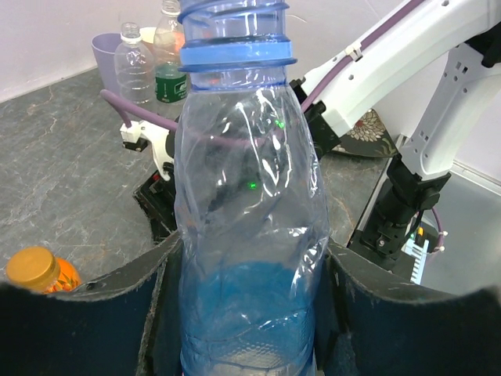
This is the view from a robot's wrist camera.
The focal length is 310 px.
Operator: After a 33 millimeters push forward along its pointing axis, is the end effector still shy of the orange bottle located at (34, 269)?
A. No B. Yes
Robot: B. Yes
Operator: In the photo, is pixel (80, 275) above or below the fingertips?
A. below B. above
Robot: A. below
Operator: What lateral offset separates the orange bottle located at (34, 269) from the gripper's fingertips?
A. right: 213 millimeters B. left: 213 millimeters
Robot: B. left: 213 millimeters
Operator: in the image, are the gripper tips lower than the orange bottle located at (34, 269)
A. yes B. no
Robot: B. no
